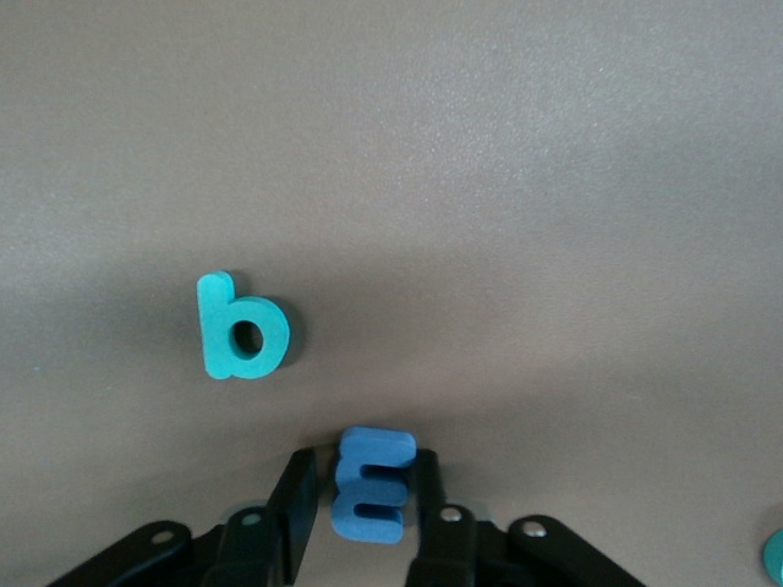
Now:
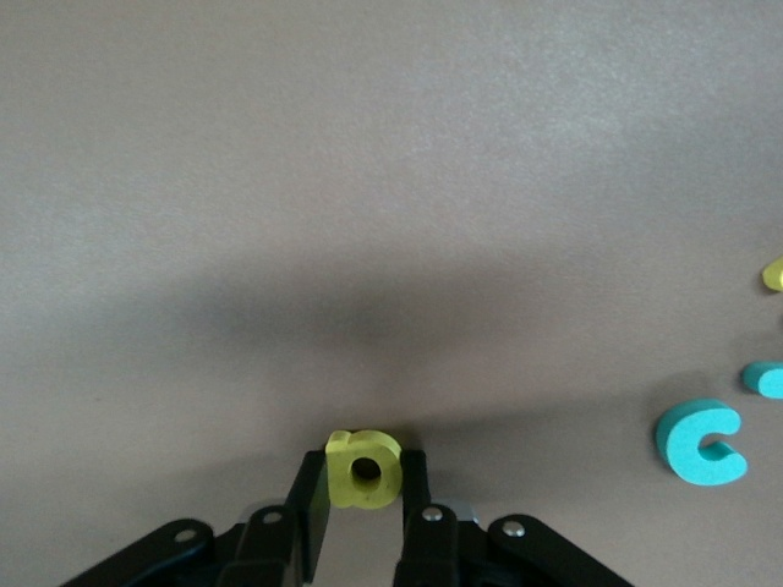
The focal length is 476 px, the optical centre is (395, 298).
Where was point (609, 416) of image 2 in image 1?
[727, 544]
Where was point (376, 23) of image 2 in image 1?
[557, 211]
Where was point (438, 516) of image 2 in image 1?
on the gripper
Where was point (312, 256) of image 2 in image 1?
[479, 412]
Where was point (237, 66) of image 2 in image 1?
[423, 239]
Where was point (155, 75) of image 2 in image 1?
[338, 242]
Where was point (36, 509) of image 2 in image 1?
out of view
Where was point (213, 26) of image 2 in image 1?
[402, 201]
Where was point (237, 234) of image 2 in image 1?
[407, 392]
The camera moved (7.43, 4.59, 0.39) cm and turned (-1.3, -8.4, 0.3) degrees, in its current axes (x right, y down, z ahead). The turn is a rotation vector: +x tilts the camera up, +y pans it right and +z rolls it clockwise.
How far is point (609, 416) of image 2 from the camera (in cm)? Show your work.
Same point in image 1: (727, 544)
Lens distortion: small
With the camera's turn undone = (727, 544) rotated by (1.3, 8.4, -0.3) degrees = (840, 558)
Shift in x = 840 − 609 = 231 px
Pixels from centre = 840 − 395 = 445 px
Depth = (focal length × move right − pixels from centre × move ahead) ÷ shift = (476 × 7.43 − 445 × 0.39) ÷ 231 = (3536.68 − 173.55) ÷ 231 = 3363.13 ÷ 231 = 14.6 cm
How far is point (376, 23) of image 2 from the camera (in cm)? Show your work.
Same point in image 1: (557, 211)
Lens distortion: small
With the camera's turn undone = (557, 211) rotated by (1.3, 8.4, -0.3) degrees = (640, 193)
Shift in x = 640 − 376 = 264 px
Pixels from centre = 640 − 395 = 245 px
Depth = (focal length × move right − pixels from centre × move ahead) ÷ shift = (476 × 7.43 − 245 × 0.39) ÷ 264 = (3536.68 − 95.55) ÷ 264 = 3441.13 ÷ 264 = 13.0 cm
